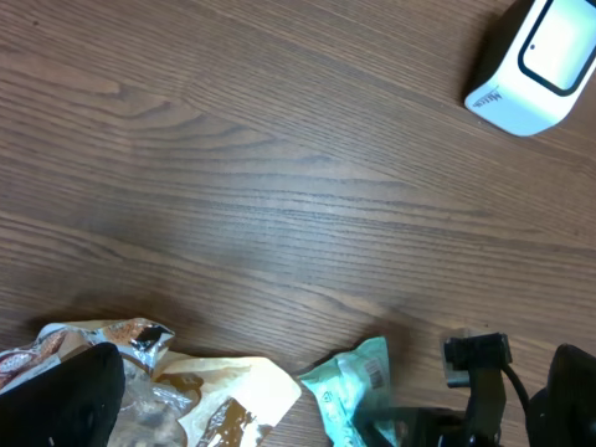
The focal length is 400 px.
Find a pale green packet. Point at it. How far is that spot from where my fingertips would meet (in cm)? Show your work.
Where the fingertips would meet: at (327, 367), depth ≈ 9.5 cm
Pale green packet: at (347, 383), depth ≈ 35.1 cm
Ahead = object depth - fingertip depth = 35.1 - 9.5 = 25.6 cm
Right of the fingertips ≈ 1.4 cm
Down from the fingertips ≈ 10.4 cm
Distance = sqrt(ahead^2 + right^2 + down^2) = sqrt(25.6^2 + 1.4^2 + 10.4^2) = 27.7 cm
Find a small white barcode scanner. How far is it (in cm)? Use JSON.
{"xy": [550, 36], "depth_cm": 36.3}
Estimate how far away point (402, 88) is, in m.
0.404
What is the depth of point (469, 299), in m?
0.422
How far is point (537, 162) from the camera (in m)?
0.451
